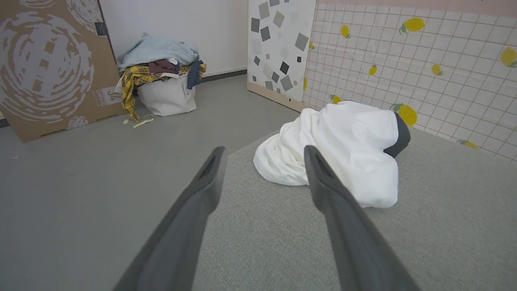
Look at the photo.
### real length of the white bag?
33.2 cm

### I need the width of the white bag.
22.2 cm

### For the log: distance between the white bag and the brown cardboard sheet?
56.3 cm

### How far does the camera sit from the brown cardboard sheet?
95.0 cm

